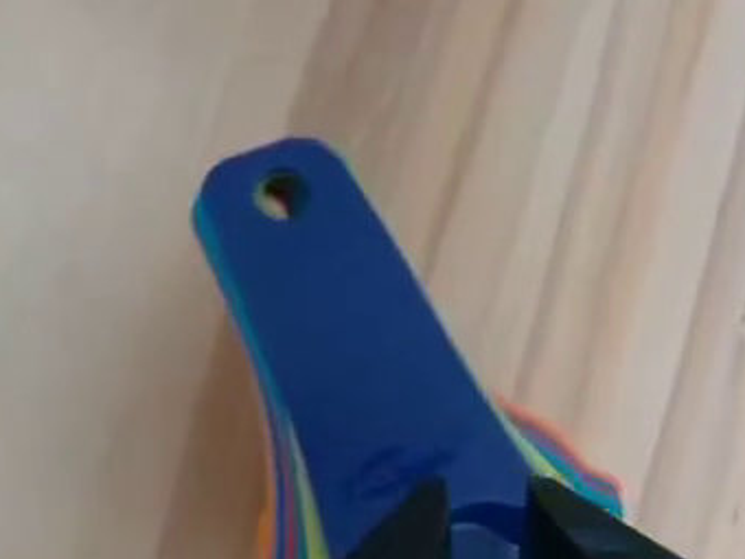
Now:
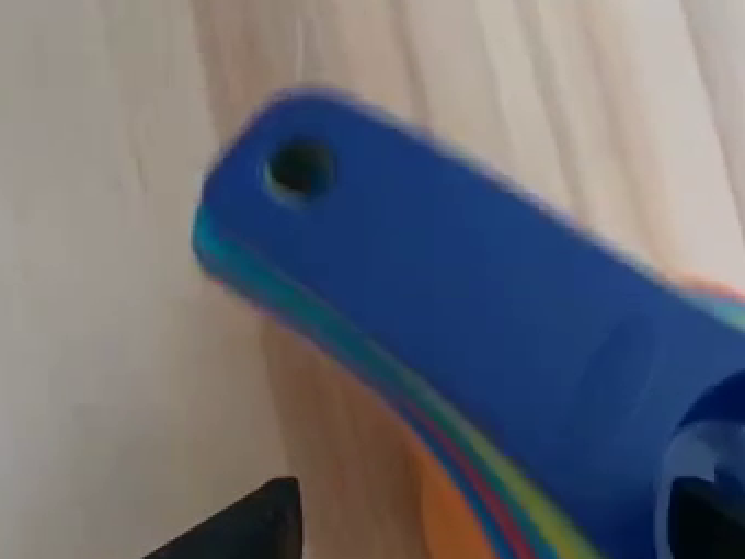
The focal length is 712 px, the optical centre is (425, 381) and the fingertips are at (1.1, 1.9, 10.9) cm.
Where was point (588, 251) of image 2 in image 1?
[452, 360]
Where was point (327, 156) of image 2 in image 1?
[305, 195]
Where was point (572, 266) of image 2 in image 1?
[430, 367]
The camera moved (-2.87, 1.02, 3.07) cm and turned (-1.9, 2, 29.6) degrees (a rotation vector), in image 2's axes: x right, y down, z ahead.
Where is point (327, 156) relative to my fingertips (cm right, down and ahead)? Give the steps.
In image 1: (305, 195)
Lens distortion: small
Without the rotation = (305, 195) rotated by (1.9, -2, -29.6) degrees = (196, 260)
Shift in x = 196 - 327 = -131 px
Pixels from centre = 196 - 425 = -229 px
Depth = (focal length · move right - pixels from centre · move ahead) / shift = (712 · (-2.87) - (-229) · 3.07) / (-131) = (-2043.44 - (-703.03)) / (-131) = -1340.41 / (-131) = 10.2 cm
Right of the camera = (x - centre x) · depth / focal length = (327 - 425) · 10.2 / 712 = -1.4 cm
Down from the camera = (y - centre y) · depth / focal length = (156 - 381) · 10.2 / 712 = -3.2 cm
Offset = (right, down, depth) - fingertips = (-1.4, -3.2, 10.2) - (1.1, 1.9, 10.9) = (-2.5, -5.1, -0.7) cm
Would closing now pinch that exact spot? no
